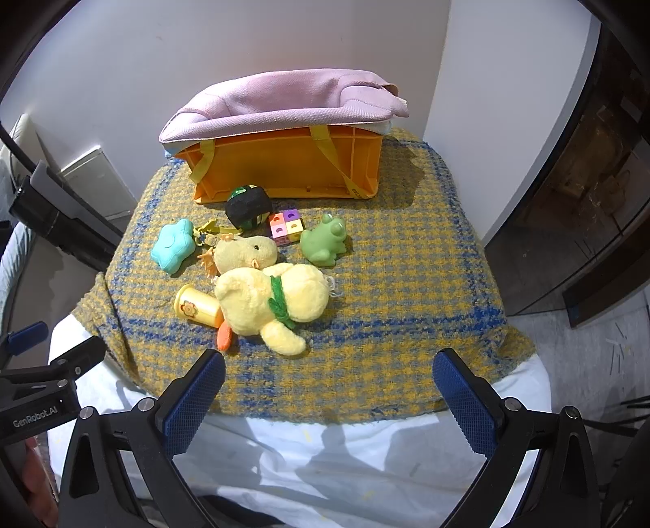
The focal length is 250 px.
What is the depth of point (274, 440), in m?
0.211
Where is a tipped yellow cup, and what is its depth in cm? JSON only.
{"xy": [195, 309], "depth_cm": 24.5}
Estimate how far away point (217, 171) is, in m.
0.312
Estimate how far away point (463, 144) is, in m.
0.340
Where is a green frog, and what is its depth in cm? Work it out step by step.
Location: (324, 242)
Opposite edges: (306, 258), (345, 226)
Apparent span = √((345 − 306)² + (258 − 226)²) = 50 px
True span ≈ 6.0 cm
Depth = focal length × true span / apparent span = 250 × 6.0 / 50 = 30.0 cm
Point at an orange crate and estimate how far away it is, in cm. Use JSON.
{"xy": [284, 169], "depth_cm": 31.7}
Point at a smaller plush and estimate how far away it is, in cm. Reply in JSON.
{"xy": [246, 254], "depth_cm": 26.3}
